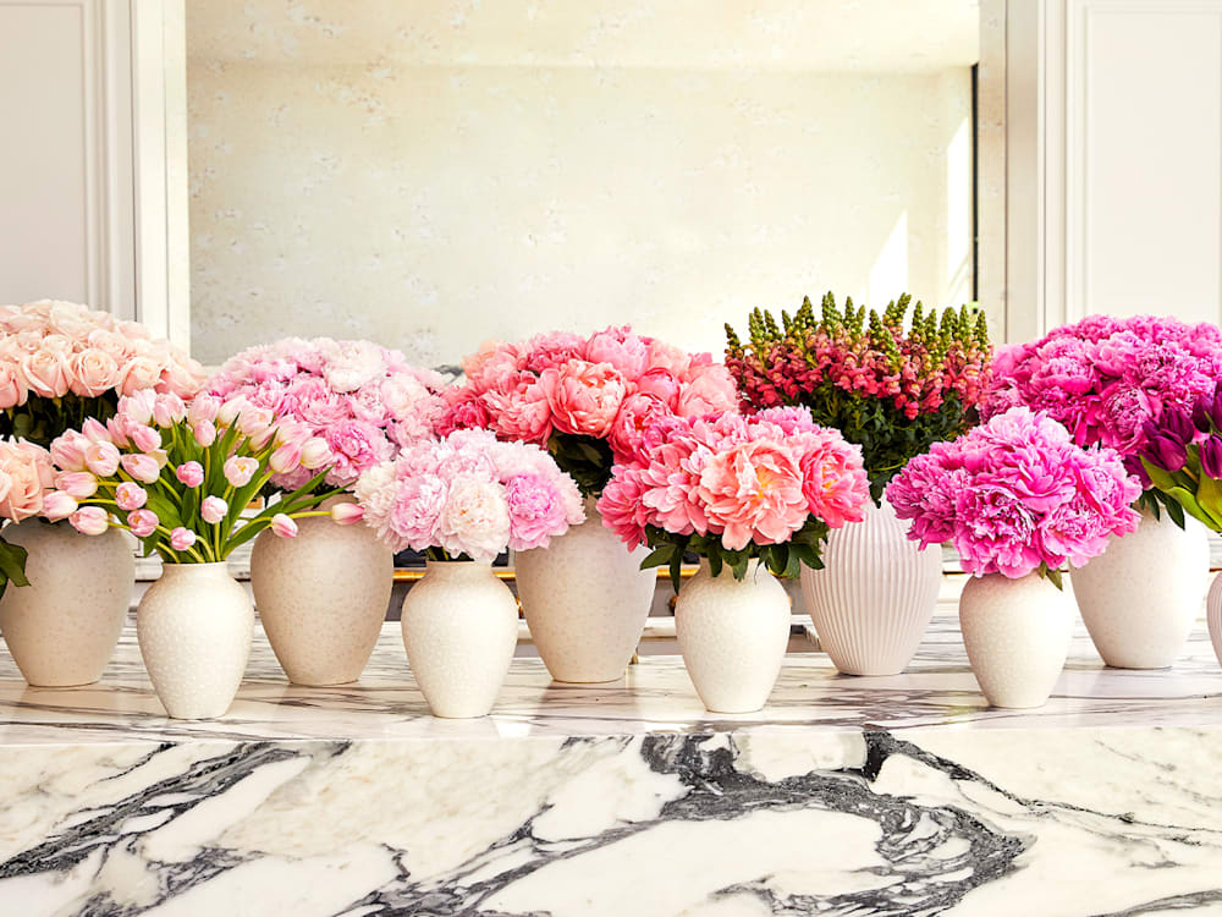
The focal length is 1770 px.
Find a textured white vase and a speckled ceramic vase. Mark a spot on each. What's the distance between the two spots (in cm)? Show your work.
Textured white vase: pixel (584, 600), depth ≈ 246.0 cm
Speckled ceramic vase: pixel (321, 597), depth ≈ 245.0 cm
Difference across the image ≈ 36.3 cm
Depth difference = 246.0 − 245.0 = 1.0 cm
Straight-line distance = √(difference across the image² + depth difference²) = √(36.3² + 1.0²) = 36.3 cm
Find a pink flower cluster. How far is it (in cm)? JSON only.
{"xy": [585, 389], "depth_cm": 234.7}
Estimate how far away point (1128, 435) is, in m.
2.467
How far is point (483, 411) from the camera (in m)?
2.429
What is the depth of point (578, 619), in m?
2.468
